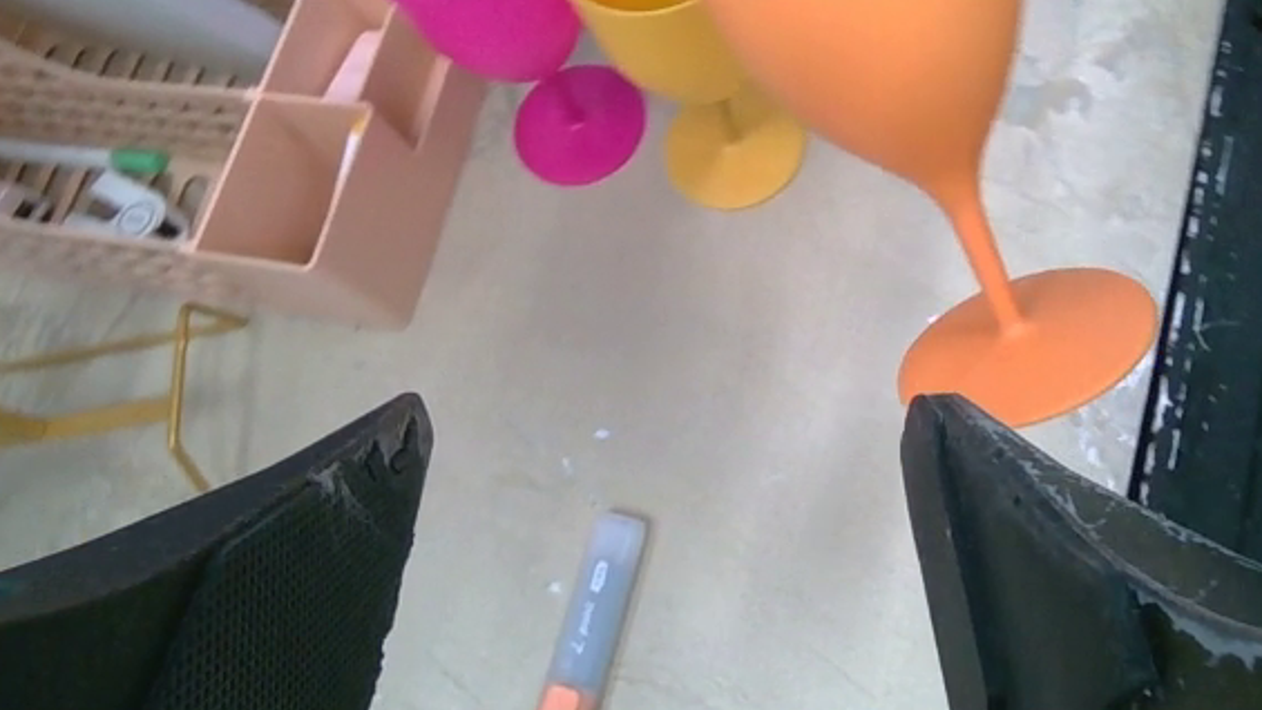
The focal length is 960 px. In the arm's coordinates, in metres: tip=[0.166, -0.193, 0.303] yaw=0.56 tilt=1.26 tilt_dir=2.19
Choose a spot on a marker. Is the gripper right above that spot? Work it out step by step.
Marker: pixel (613, 561)
Where the gripper would land: (841, 589)
Gap right in the picture ≈ -0.097 m
Gap up in the picture ≈ 0.013 m
Picture right, in the arm's axes = (cos(yaw), sin(yaw)) = (cos(0.56), sin(0.56)) = (0.847, 0.531)
Picture up, in the arm's axes = (-sin(yaw), cos(yaw)) = (-0.531, 0.847)
Move = gap right · picture right + gap up · picture up = -0.097 · (0.847, 0.531) + 0.013 · (-0.531, 0.847) = (-0.089, -0.040) m
Goal = tip + move = (0.166, -0.193) + (-0.089, -0.040) = (0.077, -0.233) m
Length of the move = √((-0.089)² + (-0.040)²) = 0.098 m
Lined up (within 0.02 m)? 0.098 ≥ 0.02, so no
